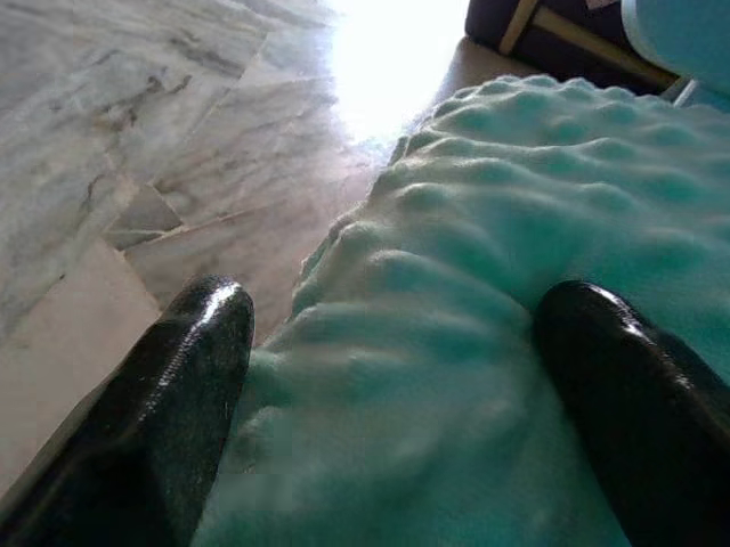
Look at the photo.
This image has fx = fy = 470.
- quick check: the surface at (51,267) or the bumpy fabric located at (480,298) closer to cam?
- The bumpy fabric located at (480,298) is the nearer one.
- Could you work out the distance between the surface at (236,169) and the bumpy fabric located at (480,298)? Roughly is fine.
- I get 803 millimetres.
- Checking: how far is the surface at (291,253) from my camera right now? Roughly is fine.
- Depth: 738 millimetres.
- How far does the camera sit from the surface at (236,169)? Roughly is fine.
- It's roughly 832 millimetres from the lens.
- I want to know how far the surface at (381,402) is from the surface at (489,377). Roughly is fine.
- Roughly 22 millimetres.
